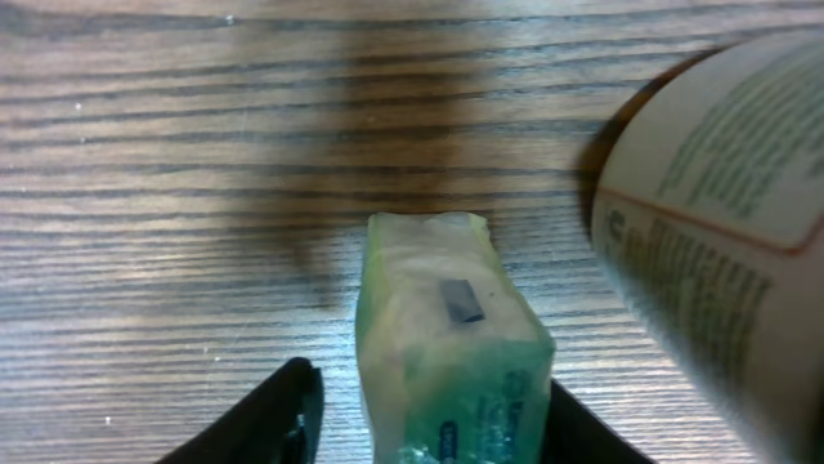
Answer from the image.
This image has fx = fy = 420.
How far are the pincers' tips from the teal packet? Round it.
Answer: 4 centimetres
